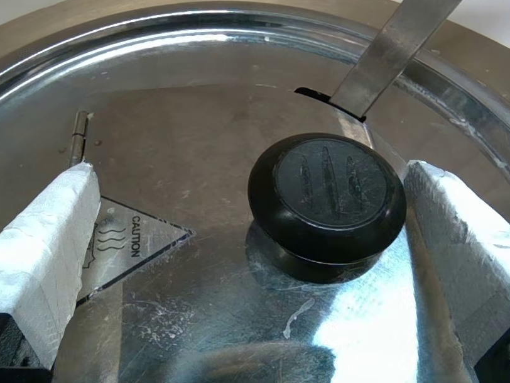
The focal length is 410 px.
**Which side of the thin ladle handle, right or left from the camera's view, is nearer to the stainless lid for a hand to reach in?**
left

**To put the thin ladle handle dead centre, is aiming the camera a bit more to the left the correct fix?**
no

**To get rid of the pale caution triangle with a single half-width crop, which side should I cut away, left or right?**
left

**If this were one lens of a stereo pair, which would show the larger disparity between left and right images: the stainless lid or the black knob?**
the black knob

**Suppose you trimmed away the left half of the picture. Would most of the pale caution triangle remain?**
no

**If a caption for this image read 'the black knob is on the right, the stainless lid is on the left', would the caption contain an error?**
no

